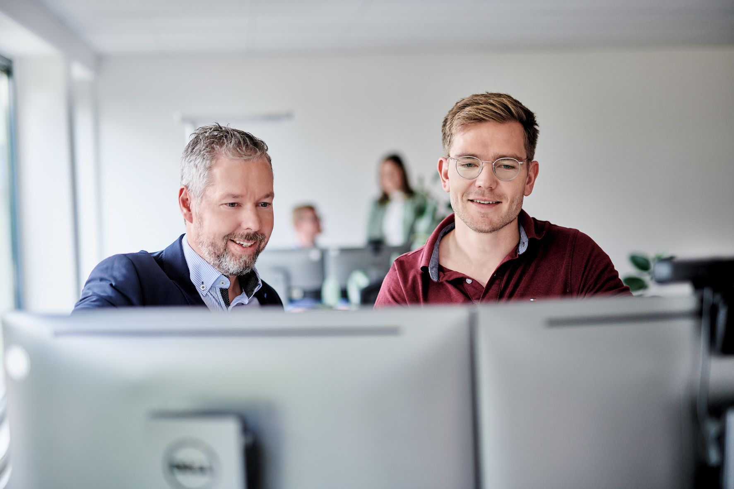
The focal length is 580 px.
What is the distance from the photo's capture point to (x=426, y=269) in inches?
56.4

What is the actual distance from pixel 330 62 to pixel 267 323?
5755 mm

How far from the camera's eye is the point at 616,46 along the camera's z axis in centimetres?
629

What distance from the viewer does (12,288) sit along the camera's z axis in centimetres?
455

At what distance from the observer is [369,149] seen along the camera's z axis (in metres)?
6.17

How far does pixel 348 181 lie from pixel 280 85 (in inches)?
47.8

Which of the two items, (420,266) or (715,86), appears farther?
(715,86)

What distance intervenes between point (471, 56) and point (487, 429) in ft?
19.9

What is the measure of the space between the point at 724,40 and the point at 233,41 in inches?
203

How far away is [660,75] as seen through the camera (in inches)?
255

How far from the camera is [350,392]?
696mm

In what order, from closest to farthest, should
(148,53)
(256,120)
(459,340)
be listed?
1. (459,340)
2. (256,120)
3. (148,53)

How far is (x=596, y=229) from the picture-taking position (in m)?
6.48

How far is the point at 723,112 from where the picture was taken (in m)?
6.57

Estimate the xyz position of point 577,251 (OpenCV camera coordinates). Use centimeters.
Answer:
(51, 2, 141)

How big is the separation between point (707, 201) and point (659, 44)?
1.84 m

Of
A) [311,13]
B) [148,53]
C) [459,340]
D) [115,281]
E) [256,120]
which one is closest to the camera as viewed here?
[459,340]

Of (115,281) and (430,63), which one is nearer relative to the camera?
(115,281)

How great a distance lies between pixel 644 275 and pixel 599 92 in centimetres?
204

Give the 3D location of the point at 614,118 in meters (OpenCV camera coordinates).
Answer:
(2.73, -1.39, 6.42)

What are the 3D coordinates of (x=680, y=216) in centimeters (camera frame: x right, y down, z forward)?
(354, -31, 659)

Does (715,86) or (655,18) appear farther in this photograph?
(715,86)

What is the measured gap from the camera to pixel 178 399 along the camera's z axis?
0.71m
